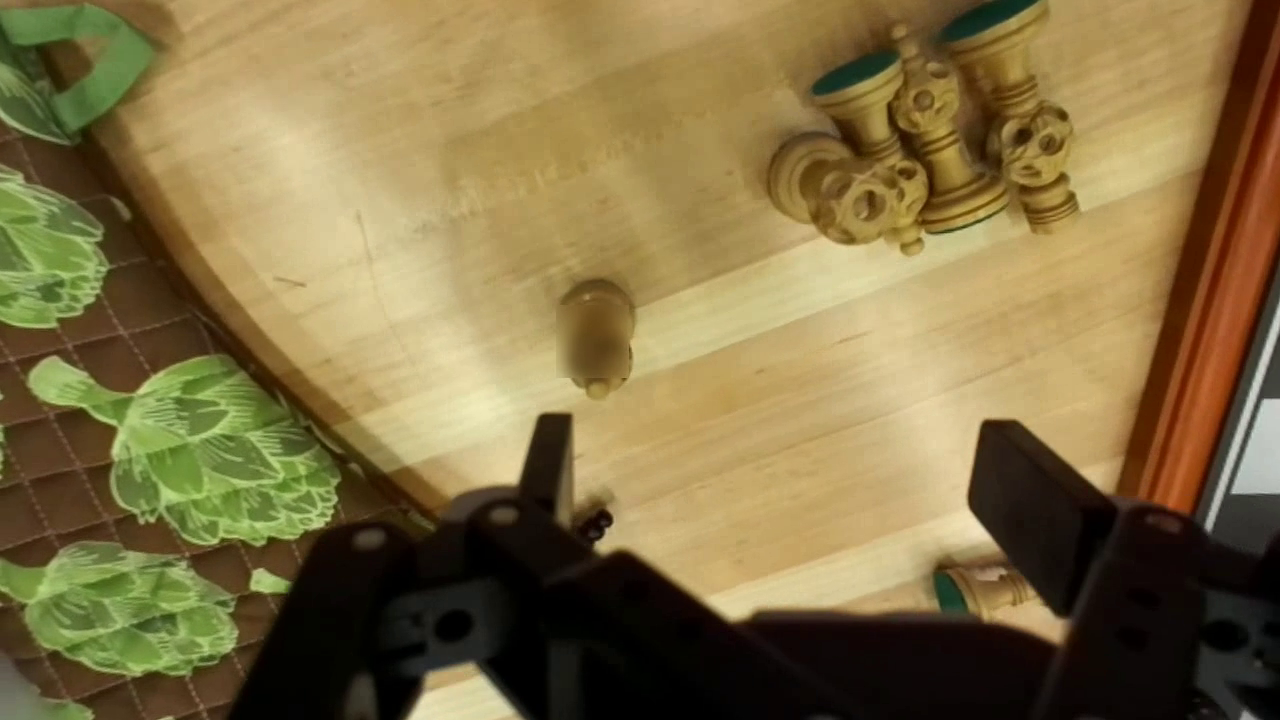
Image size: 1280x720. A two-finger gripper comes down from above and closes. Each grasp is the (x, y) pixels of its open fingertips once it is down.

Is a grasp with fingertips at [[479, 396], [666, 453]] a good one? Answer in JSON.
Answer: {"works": false, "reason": "misses"}

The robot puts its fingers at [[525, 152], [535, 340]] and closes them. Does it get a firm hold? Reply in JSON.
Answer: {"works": false, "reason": "misses"}

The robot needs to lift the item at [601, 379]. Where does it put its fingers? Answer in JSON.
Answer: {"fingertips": [[539, 330], [654, 369]]}

